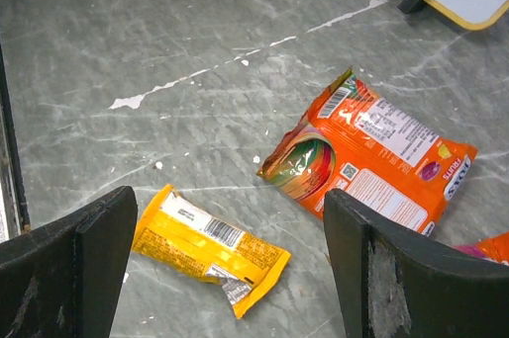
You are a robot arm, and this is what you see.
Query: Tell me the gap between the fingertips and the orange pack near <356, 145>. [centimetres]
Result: 20.8cm
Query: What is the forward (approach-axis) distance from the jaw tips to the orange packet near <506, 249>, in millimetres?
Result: 53mm
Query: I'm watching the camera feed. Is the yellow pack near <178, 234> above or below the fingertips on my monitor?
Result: Below
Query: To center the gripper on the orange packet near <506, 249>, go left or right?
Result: Right
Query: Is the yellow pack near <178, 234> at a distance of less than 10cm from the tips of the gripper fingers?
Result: No
